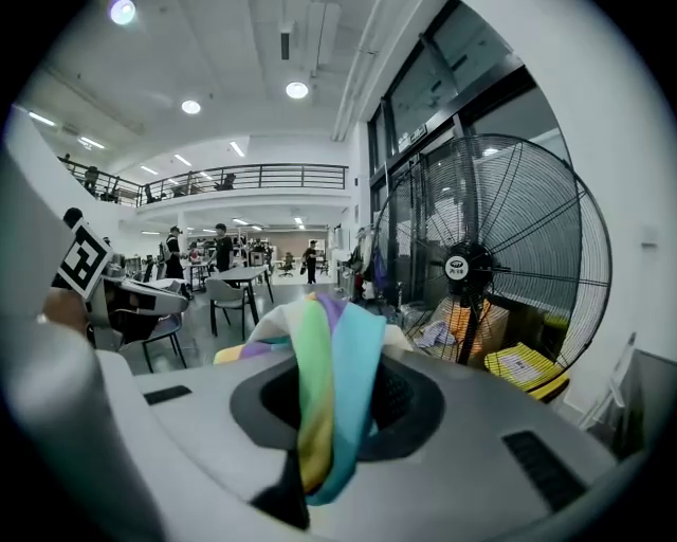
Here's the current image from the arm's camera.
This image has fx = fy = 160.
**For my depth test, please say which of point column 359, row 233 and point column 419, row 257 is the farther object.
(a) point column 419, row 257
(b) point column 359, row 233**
b

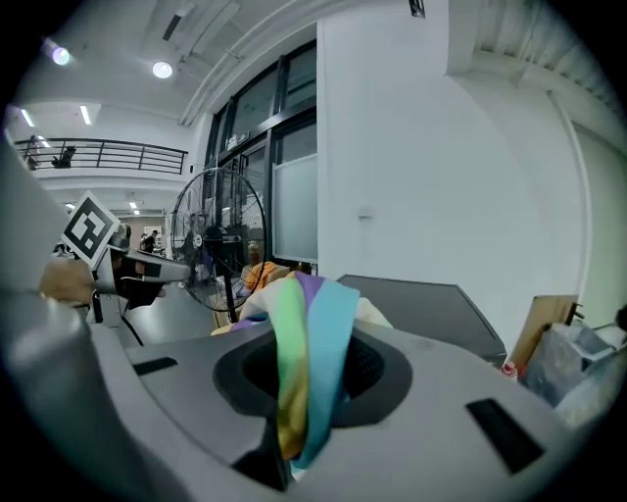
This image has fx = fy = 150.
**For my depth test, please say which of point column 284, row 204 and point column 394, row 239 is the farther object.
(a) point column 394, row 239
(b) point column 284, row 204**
b

